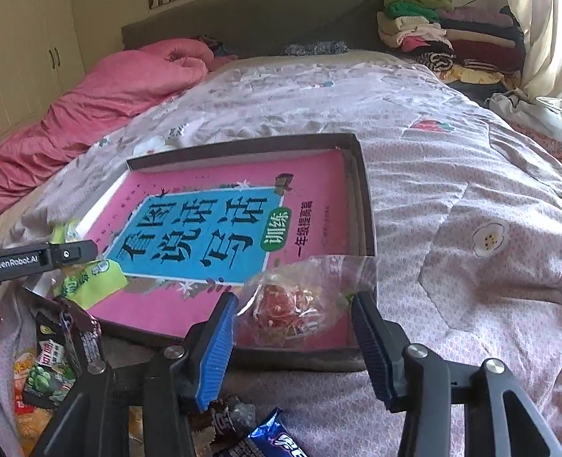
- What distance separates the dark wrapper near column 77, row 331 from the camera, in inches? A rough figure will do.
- around 5 inches
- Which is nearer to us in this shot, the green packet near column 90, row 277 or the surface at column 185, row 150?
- the green packet near column 90, row 277
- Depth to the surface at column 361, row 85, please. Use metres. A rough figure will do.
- around 0.60 metres
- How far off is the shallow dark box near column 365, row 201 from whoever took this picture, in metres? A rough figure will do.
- around 0.19 metres
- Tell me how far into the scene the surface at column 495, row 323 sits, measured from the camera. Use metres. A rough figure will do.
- around 0.13 metres
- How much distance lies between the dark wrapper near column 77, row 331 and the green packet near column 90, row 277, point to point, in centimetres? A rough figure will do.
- around 8 centimetres
